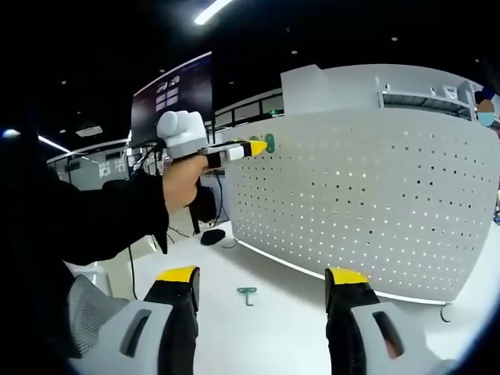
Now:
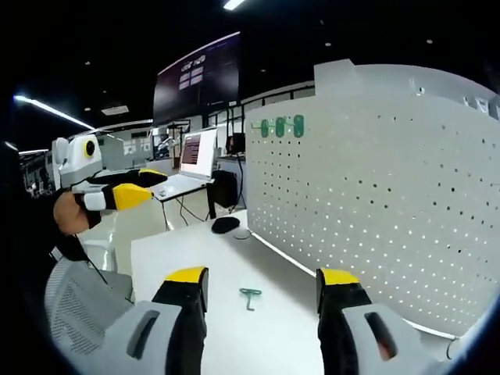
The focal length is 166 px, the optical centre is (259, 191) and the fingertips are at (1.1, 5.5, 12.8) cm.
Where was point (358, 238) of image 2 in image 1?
[341, 234]
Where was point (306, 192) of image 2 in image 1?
[282, 199]
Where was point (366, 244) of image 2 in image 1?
[349, 238]
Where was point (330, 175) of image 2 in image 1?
[306, 182]
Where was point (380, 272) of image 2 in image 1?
[365, 259]
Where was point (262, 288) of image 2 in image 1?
[256, 286]
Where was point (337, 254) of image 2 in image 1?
[325, 250]
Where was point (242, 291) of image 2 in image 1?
[239, 290]
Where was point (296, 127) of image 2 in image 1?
[268, 144]
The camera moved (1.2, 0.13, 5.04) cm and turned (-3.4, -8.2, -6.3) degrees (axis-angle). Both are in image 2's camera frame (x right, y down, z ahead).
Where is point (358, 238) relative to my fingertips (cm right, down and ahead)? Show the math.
In image 1: (341, 234)
Lens distortion: too large to triangulate
Estimated depth ~ 23.6 cm
Right of the camera ~ 16.6 cm
Down from the camera ~ 7.9 cm
From the fingertips = (right, down, depth) - fingertips = (16.6, 7.9, 23.6) - (1.1, 5.5, 12.8) = (15.5, 2.4, 10.8) cm
If I closed now, would that point be between the fingertips? no
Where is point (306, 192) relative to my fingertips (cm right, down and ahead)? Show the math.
In image 1: (282, 199)
Lens distortion: small
With the camera's turn undone = (282, 199) rotated by (3.4, 8.2, 6.3) degrees = (306, 193)
Disparity in y = 193 - 192 = 1 px, too small to triangulate
Estimated depth ~ 31.3 cm
Right of the camera ~ 9.1 cm
Down from the camera ~ 0.2 cm
From the fingertips = (right, down, depth) - fingertips = (9.1, 0.2, 31.3) - (1.1, 5.5, 12.8) = (8.0, -5.3, 18.5) cm
If I closed now, would that point be between the fingertips? no
